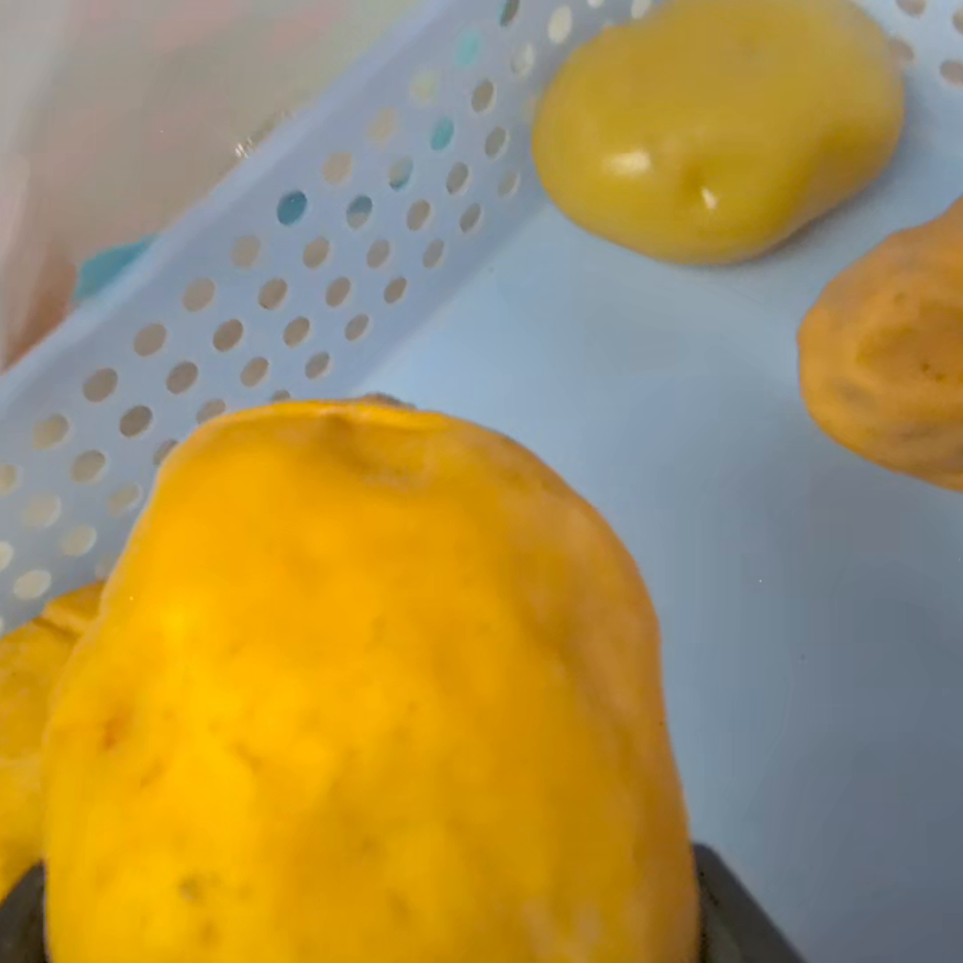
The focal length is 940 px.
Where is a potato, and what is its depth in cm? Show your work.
Location: (718, 116)
Edges: (663, 4), (776, 244)
Size in pixels = √((776 - 663)² + (244 - 4)²) = 265 px
Real size ≈ 6.3 cm
Depth = focal length × real size / size in pixels = 940 × 6.3 / 265 = 22.3 cm
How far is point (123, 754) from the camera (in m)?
0.077
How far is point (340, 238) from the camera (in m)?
0.237
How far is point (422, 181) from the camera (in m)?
0.244
